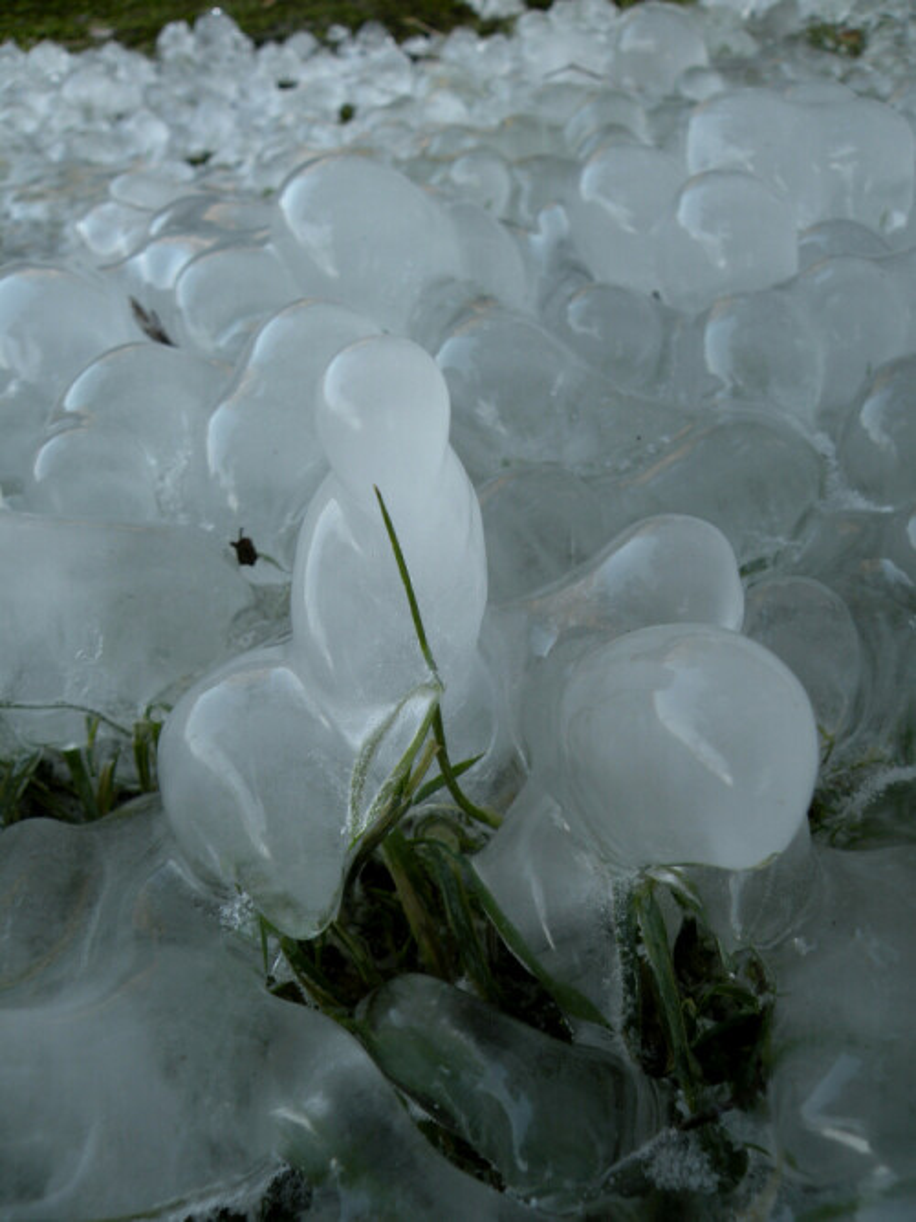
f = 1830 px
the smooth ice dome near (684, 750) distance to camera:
185 millimeters
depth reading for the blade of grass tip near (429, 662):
207 millimeters
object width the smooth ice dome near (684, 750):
27 millimeters
